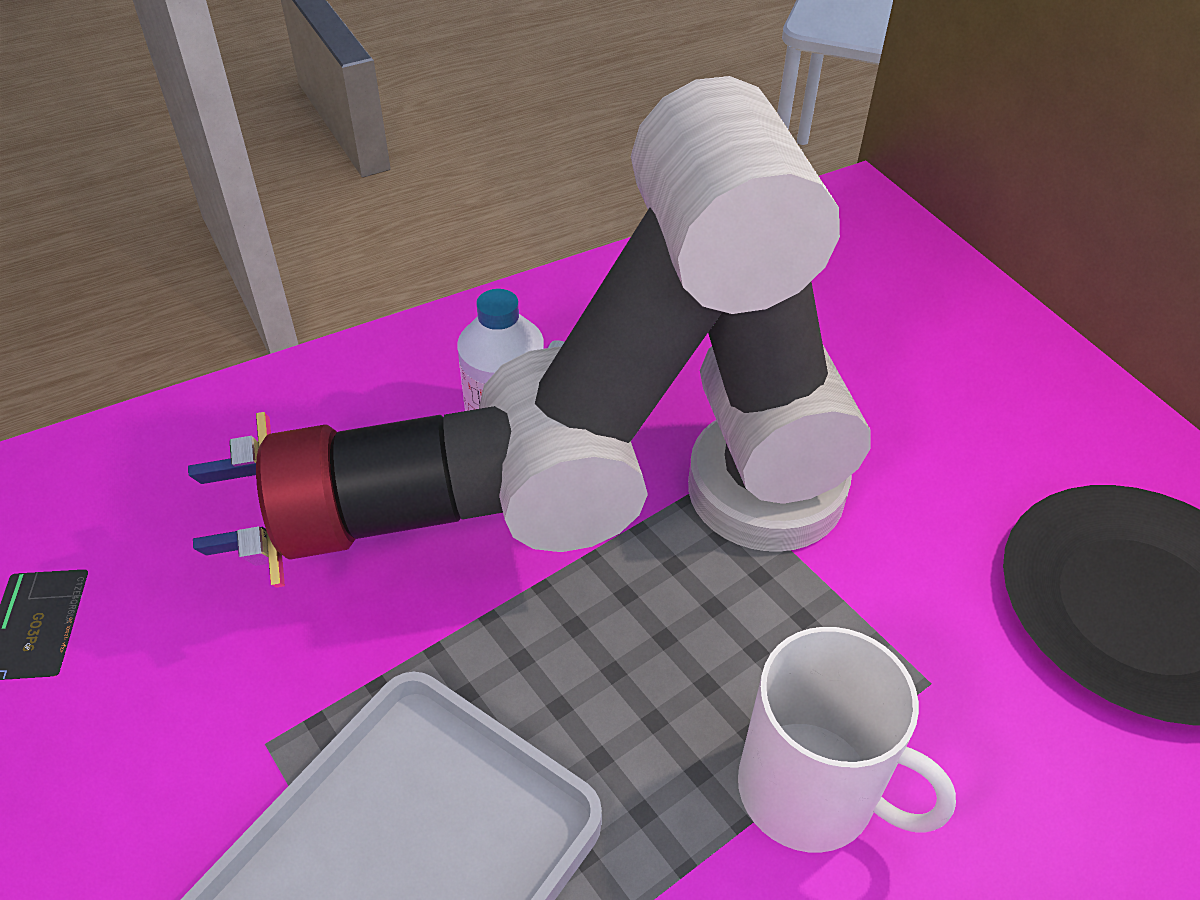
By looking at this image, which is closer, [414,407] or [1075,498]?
[1075,498]

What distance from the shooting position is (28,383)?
2.008m

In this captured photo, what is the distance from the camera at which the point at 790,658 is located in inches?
24.12

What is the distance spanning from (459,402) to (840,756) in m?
0.410

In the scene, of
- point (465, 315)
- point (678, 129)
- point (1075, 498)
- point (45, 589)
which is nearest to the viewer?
point (678, 129)

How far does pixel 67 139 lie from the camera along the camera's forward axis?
2.559m

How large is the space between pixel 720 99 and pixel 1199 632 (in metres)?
0.493

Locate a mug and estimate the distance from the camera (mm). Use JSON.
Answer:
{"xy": [837, 720], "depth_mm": 666}

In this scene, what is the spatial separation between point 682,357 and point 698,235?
9.5cm

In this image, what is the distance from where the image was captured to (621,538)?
78.4cm

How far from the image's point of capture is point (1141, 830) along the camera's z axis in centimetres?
64.3

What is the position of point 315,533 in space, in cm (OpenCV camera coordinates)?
(-17.5, 5.1, 65.6)

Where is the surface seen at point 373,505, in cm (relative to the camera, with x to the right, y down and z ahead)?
(-14.0, 3.4, 65.7)

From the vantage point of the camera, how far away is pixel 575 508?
0.663 metres

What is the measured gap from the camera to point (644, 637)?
28.68 inches

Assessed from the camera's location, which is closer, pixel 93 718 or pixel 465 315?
pixel 93 718

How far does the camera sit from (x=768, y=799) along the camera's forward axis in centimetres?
61.0

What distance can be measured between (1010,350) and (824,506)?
286mm
